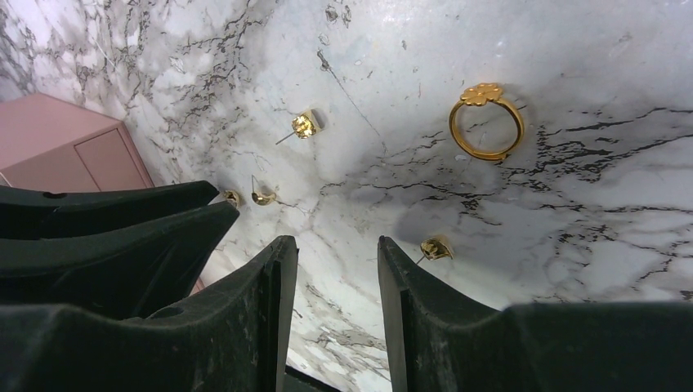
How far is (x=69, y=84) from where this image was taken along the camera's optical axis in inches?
11.41

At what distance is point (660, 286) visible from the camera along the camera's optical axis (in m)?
0.100

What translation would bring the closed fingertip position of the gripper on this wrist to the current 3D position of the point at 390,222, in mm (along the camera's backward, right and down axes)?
(-3, 23, -8)

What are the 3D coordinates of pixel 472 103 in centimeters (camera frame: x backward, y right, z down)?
(-9.5, 3.3, -2.5)

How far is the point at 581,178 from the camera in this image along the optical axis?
3.83 inches

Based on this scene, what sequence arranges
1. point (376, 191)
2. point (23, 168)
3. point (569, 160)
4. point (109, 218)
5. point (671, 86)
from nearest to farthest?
1. point (671, 86)
2. point (569, 160)
3. point (376, 191)
4. point (109, 218)
5. point (23, 168)

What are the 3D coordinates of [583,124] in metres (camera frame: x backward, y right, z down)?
(-0.090, 0.060, -0.019)

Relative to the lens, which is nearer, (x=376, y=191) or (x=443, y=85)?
(x=443, y=85)

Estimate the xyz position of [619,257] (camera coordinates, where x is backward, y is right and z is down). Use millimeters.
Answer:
(-103, 79, 17)

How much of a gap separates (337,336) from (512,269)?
0.154 m

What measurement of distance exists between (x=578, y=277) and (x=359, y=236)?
9.0cm

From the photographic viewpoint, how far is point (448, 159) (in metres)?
0.119

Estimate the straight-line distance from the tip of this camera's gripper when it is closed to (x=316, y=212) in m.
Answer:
0.035

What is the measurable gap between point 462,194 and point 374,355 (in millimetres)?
150

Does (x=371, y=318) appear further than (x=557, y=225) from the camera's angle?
Yes

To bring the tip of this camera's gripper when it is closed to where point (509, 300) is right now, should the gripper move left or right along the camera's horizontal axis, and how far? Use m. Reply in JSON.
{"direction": "right", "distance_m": 0.068}

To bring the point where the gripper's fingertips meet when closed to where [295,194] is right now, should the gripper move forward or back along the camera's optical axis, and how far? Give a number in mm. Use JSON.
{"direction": "forward", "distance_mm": 33}

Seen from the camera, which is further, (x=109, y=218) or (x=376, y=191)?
(x=109, y=218)

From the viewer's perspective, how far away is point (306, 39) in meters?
0.126

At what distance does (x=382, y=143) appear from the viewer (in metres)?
0.132

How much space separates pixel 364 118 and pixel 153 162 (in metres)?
0.213

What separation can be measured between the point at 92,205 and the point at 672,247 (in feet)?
0.764

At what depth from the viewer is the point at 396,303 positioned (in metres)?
0.088

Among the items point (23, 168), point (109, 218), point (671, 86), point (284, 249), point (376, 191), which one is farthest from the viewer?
point (23, 168)

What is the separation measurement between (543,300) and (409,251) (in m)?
0.054

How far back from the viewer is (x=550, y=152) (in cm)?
9.8

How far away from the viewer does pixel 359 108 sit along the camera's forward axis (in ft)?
0.422
